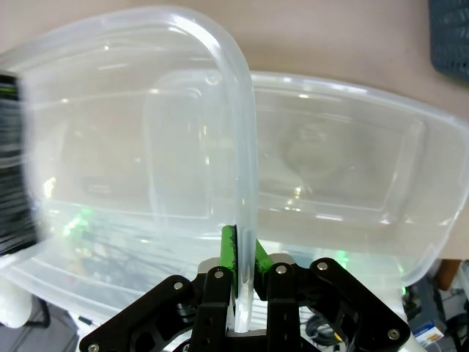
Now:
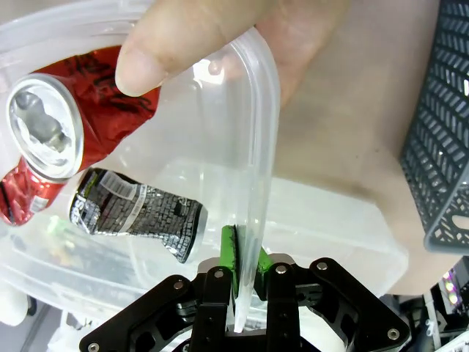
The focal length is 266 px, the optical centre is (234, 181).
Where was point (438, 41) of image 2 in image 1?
out of view
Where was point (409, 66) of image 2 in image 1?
out of view
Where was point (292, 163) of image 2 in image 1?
[328, 72]
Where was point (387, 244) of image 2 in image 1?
[450, 119]
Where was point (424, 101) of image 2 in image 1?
out of view
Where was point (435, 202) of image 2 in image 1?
out of view
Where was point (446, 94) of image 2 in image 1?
out of view
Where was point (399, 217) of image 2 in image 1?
[449, 136]
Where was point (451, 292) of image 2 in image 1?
out of view
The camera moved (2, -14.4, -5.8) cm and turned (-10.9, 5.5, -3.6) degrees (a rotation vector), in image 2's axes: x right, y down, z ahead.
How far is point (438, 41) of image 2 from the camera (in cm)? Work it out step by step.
Same point in image 1: out of view, so can't triangulate
Estimated depth ≈ 17.4 cm
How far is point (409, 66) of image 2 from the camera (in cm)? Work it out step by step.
Same point in image 1: out of view, so can't triangulate
Estimated depth ≈ 21.5 cm
